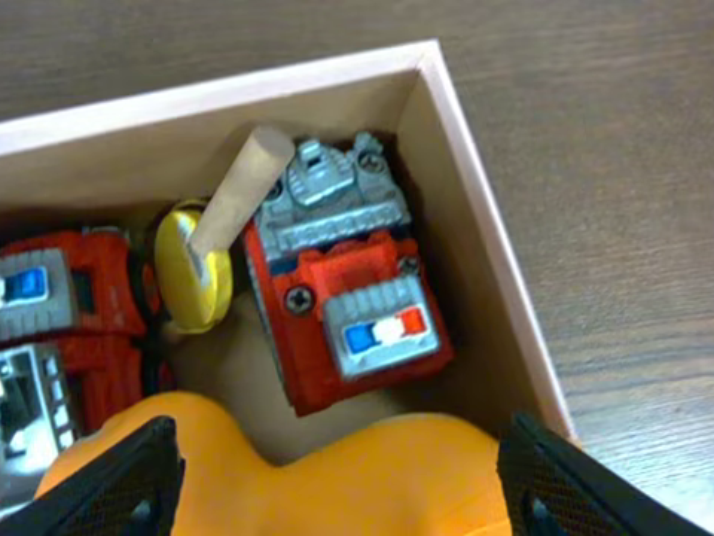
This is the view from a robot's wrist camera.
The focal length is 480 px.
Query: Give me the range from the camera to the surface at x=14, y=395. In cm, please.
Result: 13.4 cm
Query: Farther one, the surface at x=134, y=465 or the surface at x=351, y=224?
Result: the surface at x=351, y=224
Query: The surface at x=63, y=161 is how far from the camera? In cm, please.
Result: 14.8 cm
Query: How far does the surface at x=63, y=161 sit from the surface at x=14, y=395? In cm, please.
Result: 7.1 cm
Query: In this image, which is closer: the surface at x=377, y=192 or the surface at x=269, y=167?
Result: the surface at x=269, y=167
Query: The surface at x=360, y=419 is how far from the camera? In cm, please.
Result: 22.2 cm
